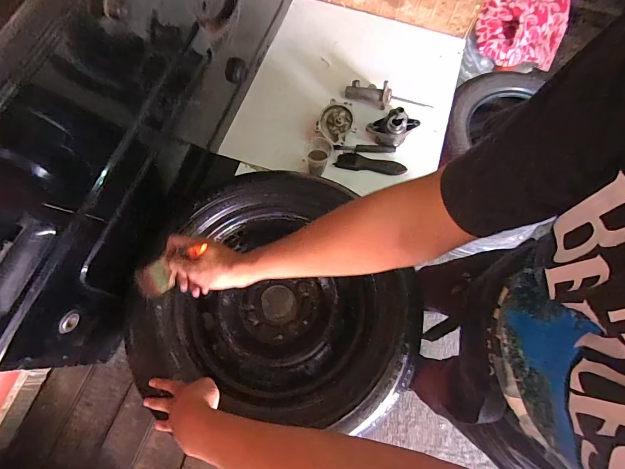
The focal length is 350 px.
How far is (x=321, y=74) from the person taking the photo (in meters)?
1.004

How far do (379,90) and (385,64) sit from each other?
12.6cm

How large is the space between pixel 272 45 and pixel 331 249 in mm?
780

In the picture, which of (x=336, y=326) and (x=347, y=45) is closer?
(x=336, y=326)

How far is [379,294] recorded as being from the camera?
63.6 cm

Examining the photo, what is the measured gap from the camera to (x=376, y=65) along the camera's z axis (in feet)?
3.369

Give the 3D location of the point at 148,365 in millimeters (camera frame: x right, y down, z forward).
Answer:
(-269, 216, 570)

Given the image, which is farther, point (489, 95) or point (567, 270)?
point (489, 95)

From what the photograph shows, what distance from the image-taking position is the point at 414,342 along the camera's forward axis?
0.598m

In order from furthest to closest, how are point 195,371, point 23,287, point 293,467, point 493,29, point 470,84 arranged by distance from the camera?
point 493,29
point 470,84
point 195,371
point 23,287
point 293,467

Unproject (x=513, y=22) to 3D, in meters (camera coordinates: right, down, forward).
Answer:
(0.932, -0.983, 1.612)

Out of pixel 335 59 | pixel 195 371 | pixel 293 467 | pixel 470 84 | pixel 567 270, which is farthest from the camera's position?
pixel 470 84

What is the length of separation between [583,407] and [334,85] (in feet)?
3.096

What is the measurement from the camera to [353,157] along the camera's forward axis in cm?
90.8

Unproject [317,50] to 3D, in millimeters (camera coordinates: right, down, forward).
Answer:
(15, -540, 1016)

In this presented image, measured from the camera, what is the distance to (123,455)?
67.9cm

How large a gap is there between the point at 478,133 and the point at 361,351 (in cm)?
106.5

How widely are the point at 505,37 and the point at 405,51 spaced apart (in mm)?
939

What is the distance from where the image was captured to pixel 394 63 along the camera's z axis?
102.4 centimetres

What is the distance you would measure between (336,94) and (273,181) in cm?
43.6

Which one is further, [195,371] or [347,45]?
[347,45]

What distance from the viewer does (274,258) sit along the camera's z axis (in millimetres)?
474

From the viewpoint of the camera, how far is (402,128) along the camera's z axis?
887 mm
